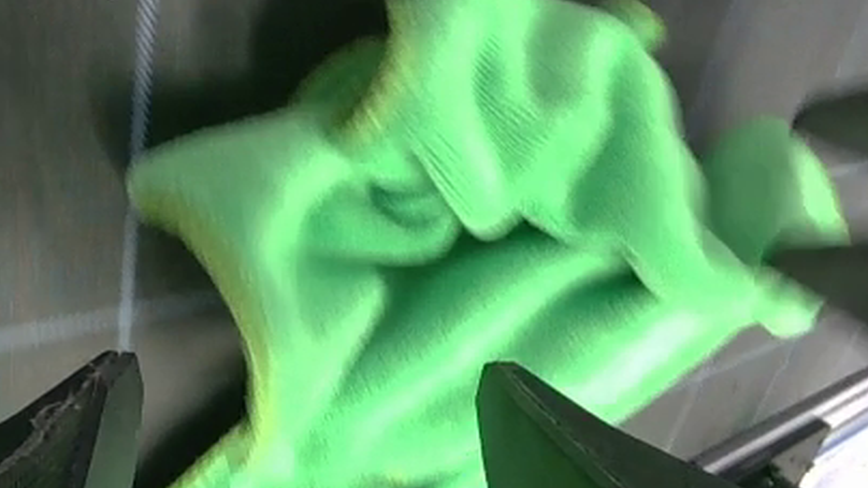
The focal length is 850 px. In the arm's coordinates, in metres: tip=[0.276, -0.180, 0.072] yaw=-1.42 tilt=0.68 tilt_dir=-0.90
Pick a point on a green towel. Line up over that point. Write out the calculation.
Green towel: pixel (480, 190)
Where the gripper would land: (256, 327)
Offset right in the image ~ 0.059 m
Offset up in the image ~ 0.011 m
Image right, in the arm's axes = (cos(yaw), sin(yaw)) = (cos(-1.42), sin(-1.42)) = (0.150, -0.989)
Image up, in the arm's axes = (-sin(yaw), cos(yaw)) = (0.989, 0.150)
Move = offset right * image right + offset up * image up = 0.059 * (0.150, -0.989) + 0.011 * (0.989, 0.150) = (0.020, -0.057) m
Goal = tip + move = (0.276, -0.180) + (0.020, -0.057) = (0.296, -0.237) m
Distance to move = sqrt(0.020**2 + (-0.057)**2) = 0.060 m
Already lined up (within 0.02 m)? 0.060 >= 0.02, so no
